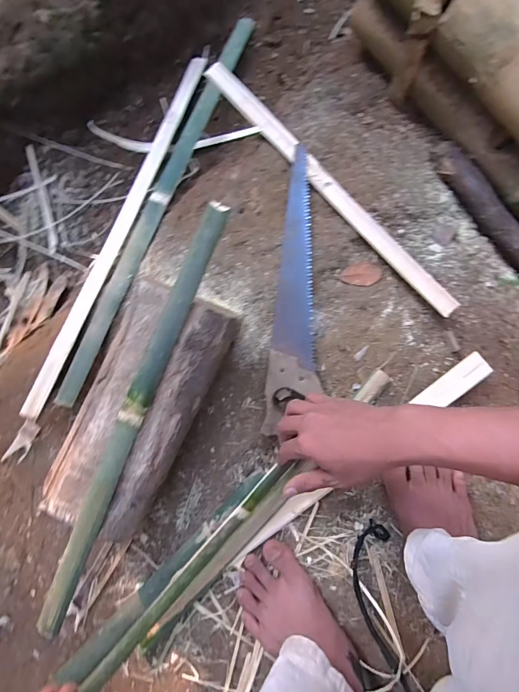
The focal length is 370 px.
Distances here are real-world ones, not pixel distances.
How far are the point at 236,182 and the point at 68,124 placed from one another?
0.342 meters

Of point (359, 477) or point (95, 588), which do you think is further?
point (95, 588)

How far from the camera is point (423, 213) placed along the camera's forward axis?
51.4 centimetres

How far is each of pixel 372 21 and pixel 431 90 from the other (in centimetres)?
11.9

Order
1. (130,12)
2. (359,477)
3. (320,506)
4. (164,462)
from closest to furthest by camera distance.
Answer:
(359,477), (164,462), (320,506), (130,12)

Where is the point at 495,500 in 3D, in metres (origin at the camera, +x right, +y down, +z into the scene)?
(0.313, 0.206, 0.485)

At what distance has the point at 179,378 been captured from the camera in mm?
403

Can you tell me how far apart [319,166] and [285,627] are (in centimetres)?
60.6

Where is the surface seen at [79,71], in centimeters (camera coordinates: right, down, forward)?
(-28.9, -44.2, 59.0)

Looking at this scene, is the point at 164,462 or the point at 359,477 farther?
the point at 164,462

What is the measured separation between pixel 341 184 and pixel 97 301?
15.47 inches

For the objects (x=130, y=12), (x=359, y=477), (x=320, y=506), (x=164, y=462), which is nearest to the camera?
(x=359, y=477)

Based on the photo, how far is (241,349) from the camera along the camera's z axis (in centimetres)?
51.4

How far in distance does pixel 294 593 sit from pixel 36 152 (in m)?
0.795

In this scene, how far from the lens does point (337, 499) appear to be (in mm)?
490

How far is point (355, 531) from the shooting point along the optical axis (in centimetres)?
48.6

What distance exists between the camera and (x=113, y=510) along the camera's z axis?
40.6 cm

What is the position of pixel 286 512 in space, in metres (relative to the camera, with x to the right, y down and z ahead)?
(0.036, 0.223, 0.488)

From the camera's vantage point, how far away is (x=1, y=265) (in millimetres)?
640

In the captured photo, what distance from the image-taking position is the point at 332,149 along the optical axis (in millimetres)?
521

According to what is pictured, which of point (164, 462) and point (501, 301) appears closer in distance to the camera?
point (164, 462)

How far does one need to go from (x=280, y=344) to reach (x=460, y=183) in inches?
12.49

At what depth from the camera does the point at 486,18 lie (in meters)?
0.370
